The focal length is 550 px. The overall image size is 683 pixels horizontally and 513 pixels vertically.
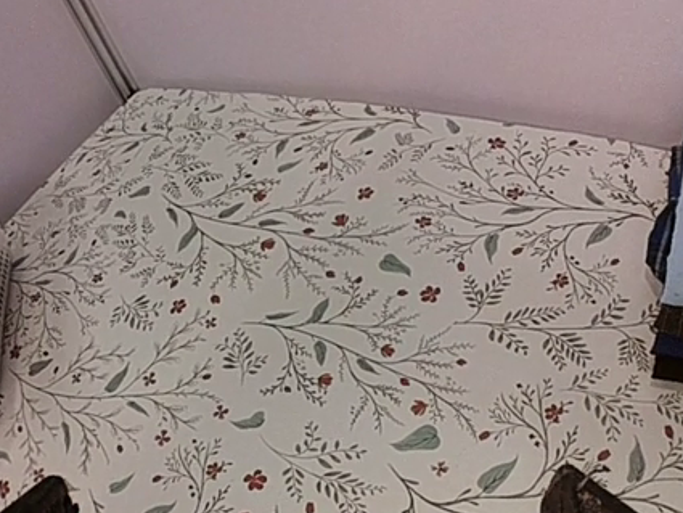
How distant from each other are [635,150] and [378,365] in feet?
1.079

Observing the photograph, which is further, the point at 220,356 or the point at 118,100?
the point at 118,100

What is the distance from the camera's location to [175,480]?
389mm

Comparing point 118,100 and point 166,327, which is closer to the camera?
point 166,327

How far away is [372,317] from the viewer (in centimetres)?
44.5

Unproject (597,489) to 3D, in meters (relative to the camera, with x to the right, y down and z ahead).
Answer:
(0.045, 0.041, 0.083)

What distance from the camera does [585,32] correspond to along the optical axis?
44.7 cm

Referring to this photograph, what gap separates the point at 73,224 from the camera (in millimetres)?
645

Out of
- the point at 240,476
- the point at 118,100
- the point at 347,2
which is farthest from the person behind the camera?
the point at 118,100

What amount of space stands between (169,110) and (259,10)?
22.9 cm

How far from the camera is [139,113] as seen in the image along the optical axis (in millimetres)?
785

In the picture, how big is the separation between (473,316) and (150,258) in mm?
341

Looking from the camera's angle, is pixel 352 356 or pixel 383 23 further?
pixel 383 23

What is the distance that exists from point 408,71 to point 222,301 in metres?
0.324

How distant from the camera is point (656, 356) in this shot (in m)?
0.335

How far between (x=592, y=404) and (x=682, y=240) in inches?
5.03

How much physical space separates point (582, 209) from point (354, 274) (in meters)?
0.212

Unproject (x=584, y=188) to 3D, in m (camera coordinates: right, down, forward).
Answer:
(0.225, -0.060, 0.471)

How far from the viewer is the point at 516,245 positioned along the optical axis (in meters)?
0.452

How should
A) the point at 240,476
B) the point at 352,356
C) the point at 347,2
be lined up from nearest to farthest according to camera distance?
the point at 240,476 → the point at 352,356 → the point at 347,2

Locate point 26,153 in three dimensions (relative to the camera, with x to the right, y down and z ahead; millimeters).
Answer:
(-497, -160, 757)

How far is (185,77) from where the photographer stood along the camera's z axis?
788mm

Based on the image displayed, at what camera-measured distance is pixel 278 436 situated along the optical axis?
395mm
